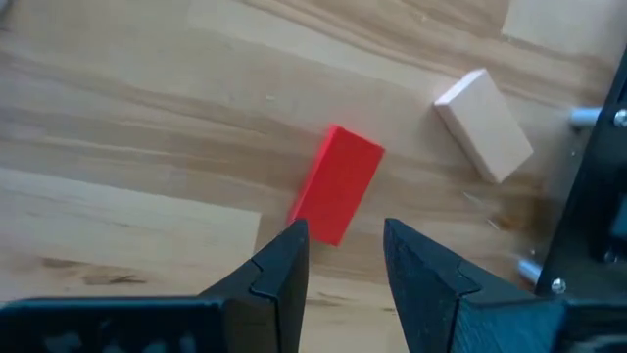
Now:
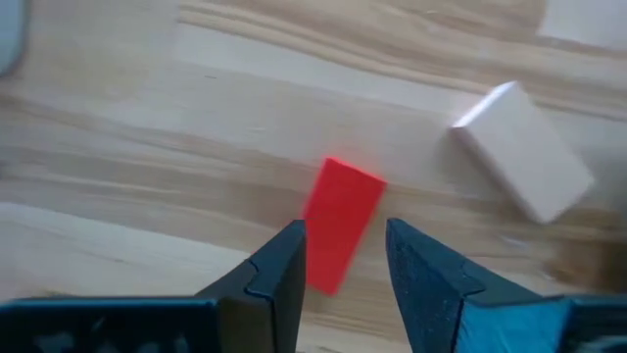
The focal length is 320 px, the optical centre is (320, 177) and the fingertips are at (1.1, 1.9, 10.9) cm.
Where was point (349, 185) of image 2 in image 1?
[354, 152]
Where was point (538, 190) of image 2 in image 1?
[496, 157]
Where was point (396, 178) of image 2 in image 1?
[389, 146]
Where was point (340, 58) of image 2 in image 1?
[347, 38]
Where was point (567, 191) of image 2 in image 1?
[515, 159]
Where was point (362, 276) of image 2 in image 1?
[361, 231]
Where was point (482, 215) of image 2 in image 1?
[451, 177]
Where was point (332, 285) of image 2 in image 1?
[335, 240]
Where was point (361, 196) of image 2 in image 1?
[364, 161]
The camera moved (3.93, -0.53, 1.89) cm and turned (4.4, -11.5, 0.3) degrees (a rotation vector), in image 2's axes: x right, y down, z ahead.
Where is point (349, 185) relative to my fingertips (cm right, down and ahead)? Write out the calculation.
In image 1: (354, 152)
Lens distortion: small
Without the rotation = (354, 152) rotated by (-4.4, 11.5, -0.3) degrees = (421, 176)
Disparity in x = 421 - 349 = 72 px
Pixels from centre = 421 - 320 = 101 px
Depth = (focal length × move right - pixels from centre × move ahead) / disparity = (320 × 3.93 - 101 × 1.89) / 72 = (1257.6 - 190.89) / 72 = 1066.71 / 72 = 14.8 cm
Right of the camera = (x - centre x) × depth / focal length = (349 - 320) × 14.8 / 320 = 1.3 cm
Down from the camera = (y - centre y) × depth / focal length = (185 - 177) × 14.8 / 320 = 0.4 cm
Offset = (right, down, depth) - fingertips = (1.3, 0.4, 14.8) - (1.1, 1.9, 10.9) = (0.2, -1.5, 3.9) cm
Would the fingertips close on that exact spot? no
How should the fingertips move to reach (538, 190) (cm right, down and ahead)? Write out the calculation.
In image 1: (496, 157)
Lens distortion: small
Without the rotation = (496, 157) rotated by (-4.4, 11.5, -0.3) degrees = (591, 179)
Disparity in x = 591 - 538 = 53 px
Pixels from centre = 591 - 320 = 271 px
Depth = (focal length × move right - pixels from centre × move ahead) / disparity = (320 × 3.93 - 271 × 1.89) / 53 = (1257.6 - 512.19) / 53 = 745.41 / 53 = 14.1 cm
Right of the camera = (x - centre x) × depth / focal length = (538 - 320) × 14.1 / 320 = 9.6 cm
Down from the camera = (y - centre y) × depth / focal length = (190 - 177) × 14.1 / 320 = 0.6 cm
Offset = (right, down, depth) - fingertips = (9.6, 0.6, 14.1) - (1.1, 1.9, 10.9) = (8.5, -1.3, 3.2) cm
Would the fingertips close on that exact spot? no
